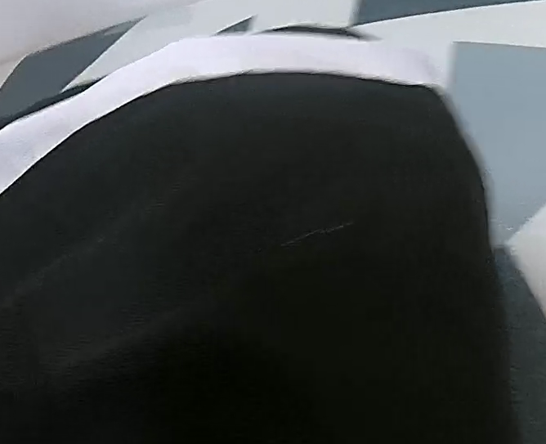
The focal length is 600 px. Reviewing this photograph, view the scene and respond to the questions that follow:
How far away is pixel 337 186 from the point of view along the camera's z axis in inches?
4.86

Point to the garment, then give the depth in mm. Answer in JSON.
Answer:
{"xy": [205, 330], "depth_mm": 112}

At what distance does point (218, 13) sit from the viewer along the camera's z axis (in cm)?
39.5

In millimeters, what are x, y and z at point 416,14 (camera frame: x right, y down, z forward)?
(79, -117, 324)

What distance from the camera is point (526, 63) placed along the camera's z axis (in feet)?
0.886

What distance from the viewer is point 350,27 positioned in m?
0.334

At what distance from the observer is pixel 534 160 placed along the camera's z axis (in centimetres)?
22.8

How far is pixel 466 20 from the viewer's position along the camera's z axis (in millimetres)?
307

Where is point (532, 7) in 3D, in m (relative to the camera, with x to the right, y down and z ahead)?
(0.139, -0.121, 0.300)

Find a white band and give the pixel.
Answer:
[157, 84]

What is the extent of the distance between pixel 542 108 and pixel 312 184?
0.169 metres

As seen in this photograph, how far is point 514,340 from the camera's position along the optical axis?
0.181 metres

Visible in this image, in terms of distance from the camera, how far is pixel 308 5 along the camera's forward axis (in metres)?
0.365
